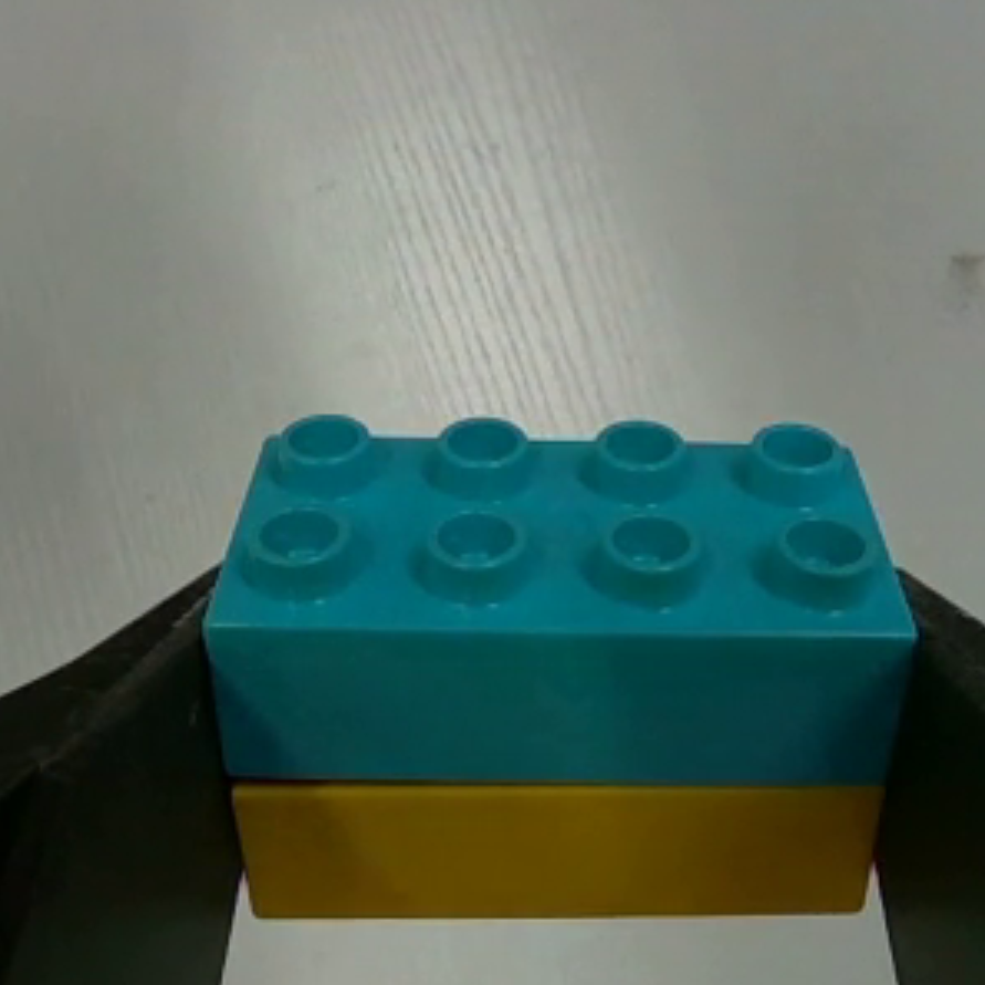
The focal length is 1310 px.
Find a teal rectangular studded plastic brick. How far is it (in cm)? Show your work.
Position in the image: (638, 605)
Opposite edges: (217, 595), (907, 609)
Size in pixels = √((907 − 217)² + (609 − 595)²) = 690 px
Actual size ≈ 6.4 cm
Distance = focal length × actual size ÷ size in pixels = 1310 × 6.4 ÷ 690 = 12.2 cm
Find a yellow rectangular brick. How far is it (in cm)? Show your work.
Position in the image: (326, 847)
Opposite edges: (243, 850), (870, 850)
Size in pixels = 870 − 243 = 627 px
Actual size ≈ 6.2 cm
Distance = focal length × actual size ÷ size in pixels = 1310 × 6.2 ÷ 627 = 13.0 cm
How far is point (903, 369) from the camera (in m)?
0.413
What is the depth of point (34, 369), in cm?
35.0
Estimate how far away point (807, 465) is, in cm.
13.6
